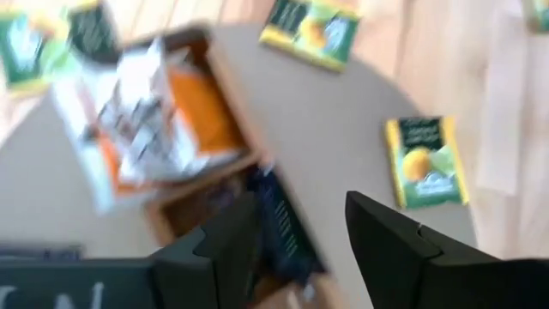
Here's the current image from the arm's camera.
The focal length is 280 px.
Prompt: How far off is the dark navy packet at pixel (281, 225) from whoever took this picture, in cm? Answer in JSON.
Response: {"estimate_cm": 13.5}

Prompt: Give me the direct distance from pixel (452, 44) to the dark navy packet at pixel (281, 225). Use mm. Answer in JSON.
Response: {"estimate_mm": 256}

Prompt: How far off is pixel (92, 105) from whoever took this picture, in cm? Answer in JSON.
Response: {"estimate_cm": 12.5}

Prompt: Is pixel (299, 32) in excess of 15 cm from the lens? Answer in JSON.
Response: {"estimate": true}

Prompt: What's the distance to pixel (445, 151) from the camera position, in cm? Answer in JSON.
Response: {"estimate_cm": 23.6}

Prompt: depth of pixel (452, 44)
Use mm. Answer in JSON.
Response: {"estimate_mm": 266}

